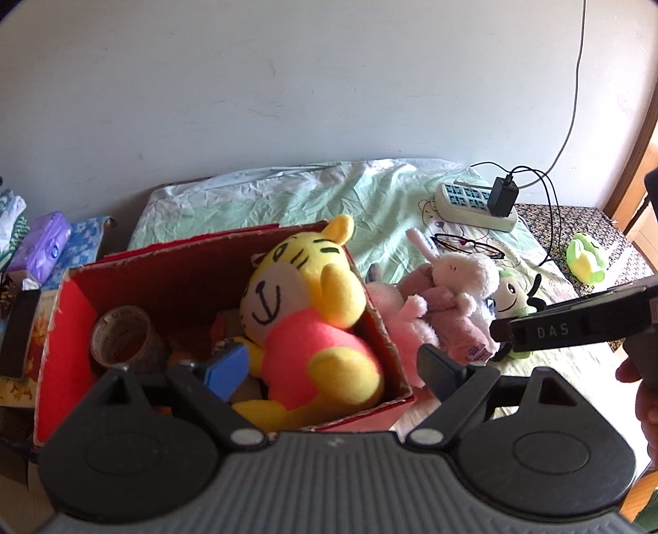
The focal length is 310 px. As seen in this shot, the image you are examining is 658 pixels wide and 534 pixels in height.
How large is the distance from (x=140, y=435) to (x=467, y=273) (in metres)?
0.31

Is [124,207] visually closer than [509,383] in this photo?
No

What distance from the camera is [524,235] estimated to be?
0.54 m

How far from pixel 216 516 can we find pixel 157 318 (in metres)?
0.34

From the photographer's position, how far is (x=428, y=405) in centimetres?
30.5

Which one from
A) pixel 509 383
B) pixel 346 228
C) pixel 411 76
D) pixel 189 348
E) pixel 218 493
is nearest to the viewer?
pixel 218 493

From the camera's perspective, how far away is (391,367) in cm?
20.2

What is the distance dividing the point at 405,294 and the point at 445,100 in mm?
519

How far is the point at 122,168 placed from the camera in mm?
522

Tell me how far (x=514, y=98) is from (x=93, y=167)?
103.5 centimetres

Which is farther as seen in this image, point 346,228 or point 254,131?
point 254,131

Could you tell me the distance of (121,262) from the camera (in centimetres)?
24.5

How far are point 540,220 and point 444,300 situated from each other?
796 millimetres

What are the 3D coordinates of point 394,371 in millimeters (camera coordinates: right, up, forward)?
(38, -67, 198)

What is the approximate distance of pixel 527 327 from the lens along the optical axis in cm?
14.3

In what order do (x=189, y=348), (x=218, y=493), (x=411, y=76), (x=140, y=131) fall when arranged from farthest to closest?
(x=411, y=76), (x=140, y=131), (x=189, y=348), (x=218, y=493)

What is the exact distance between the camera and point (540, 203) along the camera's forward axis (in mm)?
903

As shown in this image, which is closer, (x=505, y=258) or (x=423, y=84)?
(x=505, y=258)

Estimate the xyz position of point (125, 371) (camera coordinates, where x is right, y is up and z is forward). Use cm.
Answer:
(-7.0, -3.2, 7.9)

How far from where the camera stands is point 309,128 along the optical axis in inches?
23.06

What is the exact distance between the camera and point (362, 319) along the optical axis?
236mm

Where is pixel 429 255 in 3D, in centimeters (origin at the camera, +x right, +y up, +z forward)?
(10.3, 2.0, 33.5)

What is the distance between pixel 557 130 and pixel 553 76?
7.53 inches
